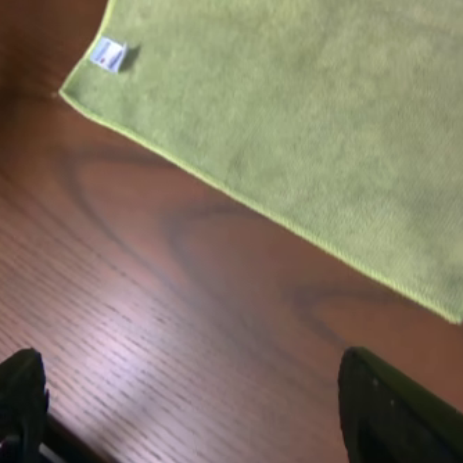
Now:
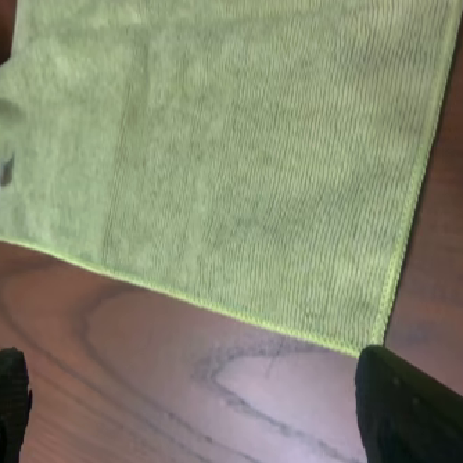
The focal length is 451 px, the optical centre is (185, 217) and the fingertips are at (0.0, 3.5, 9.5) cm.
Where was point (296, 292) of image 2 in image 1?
[414, 257]
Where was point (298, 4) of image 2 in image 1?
out of view
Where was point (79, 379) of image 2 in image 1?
[154, 274]
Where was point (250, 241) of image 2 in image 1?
[386, 208]
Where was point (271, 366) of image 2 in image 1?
[367, 308]
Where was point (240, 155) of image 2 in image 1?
[396, 137]
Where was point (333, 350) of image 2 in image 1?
[426, 307]
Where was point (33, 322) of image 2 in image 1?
[114, 211]
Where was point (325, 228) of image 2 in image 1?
[457, 217]
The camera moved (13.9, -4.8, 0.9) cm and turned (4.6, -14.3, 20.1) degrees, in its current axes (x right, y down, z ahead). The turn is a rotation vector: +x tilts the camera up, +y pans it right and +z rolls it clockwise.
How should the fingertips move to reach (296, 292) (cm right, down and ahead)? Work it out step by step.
Match in image 1: (414, 257)
Lens distortion: small
Without the rotation = (414, 257) rotated by (-4.6, 14.3, -20.1) degrees = (586, 185)
Parallax in x = 586 - 296 = 290 px
Pixels from centre = 586 - 185 = 401 px
Depth = (focal length * move right - pixels from centre * move ahead) / parallax = (451 * 13.9 - 401 * 0.9) / 290 = (6268.9 - 360.9) / 290 = 5908 / 290 = 20.4 cm
Right of the camera = (x - centre x) * depth / focal length = (296 - 185) * 20.4 / 451 = 5.0 cm
Down from the camera = (y - centre y) * depth / focal length = (292 - 217) * 20.4 / 451 = 3.4 cm
From the fingertips = (right, down, depth) - fingertips = (5.0, 3.4, 20.4) - (0.0, 3.5, 9.5) = (5.0, -0.1, 10.9) cm
Would closing now pinch that exact spot? no
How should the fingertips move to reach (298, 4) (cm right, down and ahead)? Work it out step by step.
Match in image 1: out of view, so can't triangulate
Depth by eye ≈ 21.1 cm
Right of the camera = (x - centre x) * depth / focal length = (298 - 185) * 21.1 / 451 = 5.3 cm
Down from the camera = (y - centre y) * depth / focal length = (4 - 217) * 21.1 / 451 = -10.0 cm
From the fingertips = (right, down, depth) - fingertips = (5.3, -10.0, 21.1) - (0.0, 3.5, 9.5) = (5.3, -13.5, 11.6) cm
Would closing now pinch that exact spot? no
